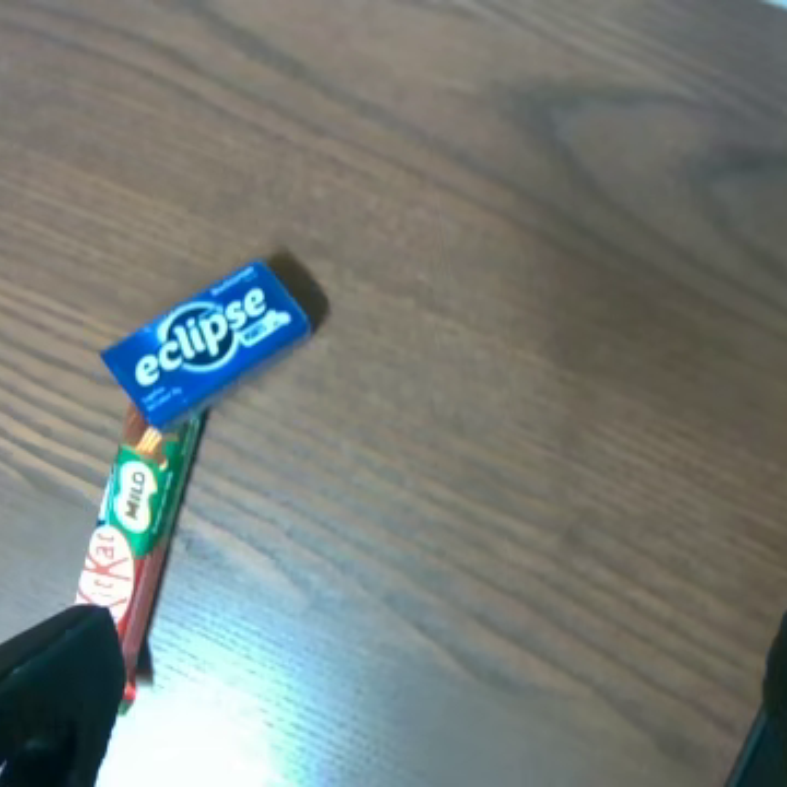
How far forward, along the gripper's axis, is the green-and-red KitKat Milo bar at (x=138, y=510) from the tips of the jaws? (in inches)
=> 6.8 in
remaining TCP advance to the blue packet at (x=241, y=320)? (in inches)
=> 8.2 in
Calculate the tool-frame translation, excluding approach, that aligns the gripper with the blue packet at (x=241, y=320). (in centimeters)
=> 8.2 cm to the left, 3.1 cm down
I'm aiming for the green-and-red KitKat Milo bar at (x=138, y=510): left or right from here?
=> Left
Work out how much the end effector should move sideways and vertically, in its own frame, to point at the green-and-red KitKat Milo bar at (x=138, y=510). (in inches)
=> 4.9 in to the left, 4.0 in down
